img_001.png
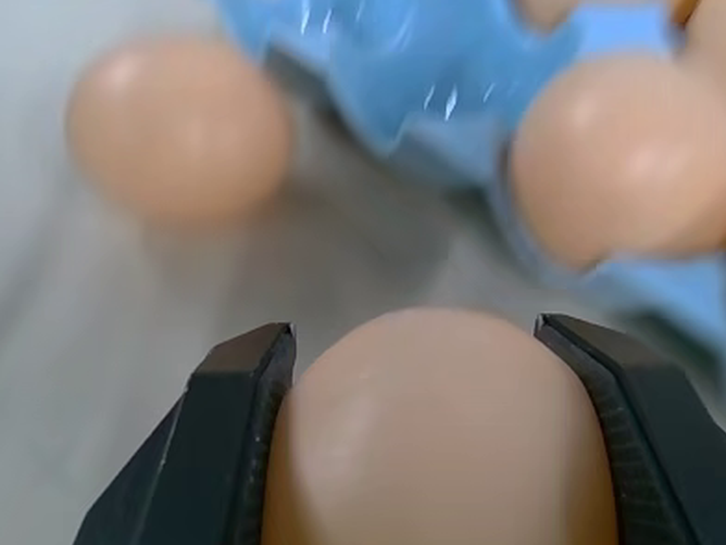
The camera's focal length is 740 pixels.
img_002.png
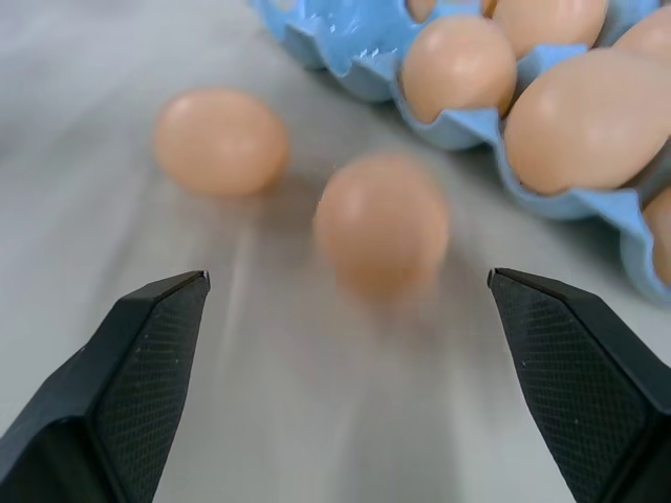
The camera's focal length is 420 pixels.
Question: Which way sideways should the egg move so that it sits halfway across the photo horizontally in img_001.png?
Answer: right

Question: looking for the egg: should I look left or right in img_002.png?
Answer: left

